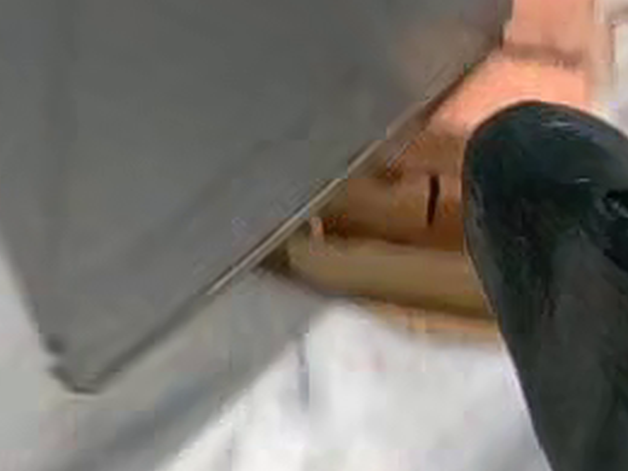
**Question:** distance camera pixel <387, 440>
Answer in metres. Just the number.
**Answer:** 0.815

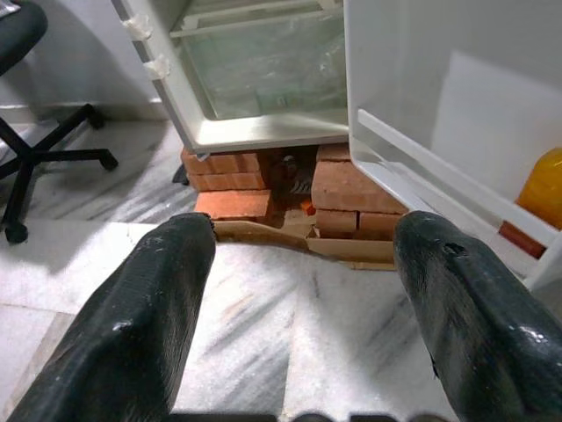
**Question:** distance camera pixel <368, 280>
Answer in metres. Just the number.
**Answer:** 0.809

